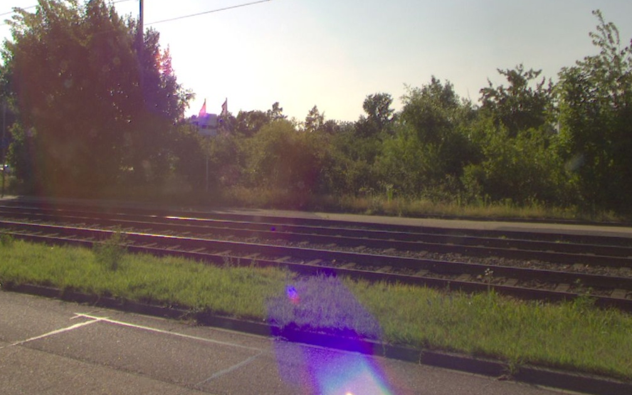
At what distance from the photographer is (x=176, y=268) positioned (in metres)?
8.59

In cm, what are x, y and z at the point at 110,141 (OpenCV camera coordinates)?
(-1030, -268, 2966)

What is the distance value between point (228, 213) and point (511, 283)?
12.1 metres

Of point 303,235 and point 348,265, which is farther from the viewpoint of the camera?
point 303,235

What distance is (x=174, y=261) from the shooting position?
939cm

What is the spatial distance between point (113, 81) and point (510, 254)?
72.3ft

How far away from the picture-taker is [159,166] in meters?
29.0

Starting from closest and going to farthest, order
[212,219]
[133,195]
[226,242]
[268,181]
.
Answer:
[226,242] → [212,219] → [268,181] → [133,195]

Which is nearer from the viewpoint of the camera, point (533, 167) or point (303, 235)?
point (303, 235)

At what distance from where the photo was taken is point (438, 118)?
26006mm

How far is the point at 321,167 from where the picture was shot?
81.5ft

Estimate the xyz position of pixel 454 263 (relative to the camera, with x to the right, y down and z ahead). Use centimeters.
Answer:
(215, 99, 1018)

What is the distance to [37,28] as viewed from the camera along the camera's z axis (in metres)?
29.6

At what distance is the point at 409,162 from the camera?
2456cm

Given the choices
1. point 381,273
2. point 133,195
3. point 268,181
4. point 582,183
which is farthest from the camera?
point 133,195

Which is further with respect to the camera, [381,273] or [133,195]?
[133,195]

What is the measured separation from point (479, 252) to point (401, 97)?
1483cm

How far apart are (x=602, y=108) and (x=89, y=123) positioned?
21.9 m

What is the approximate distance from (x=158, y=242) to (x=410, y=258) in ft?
17.5

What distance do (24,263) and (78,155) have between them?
79.8 ft

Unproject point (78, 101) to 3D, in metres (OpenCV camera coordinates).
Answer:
(-12.58, -4.88, 31.15)

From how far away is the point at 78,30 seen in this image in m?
28.5

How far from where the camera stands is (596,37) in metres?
18.9
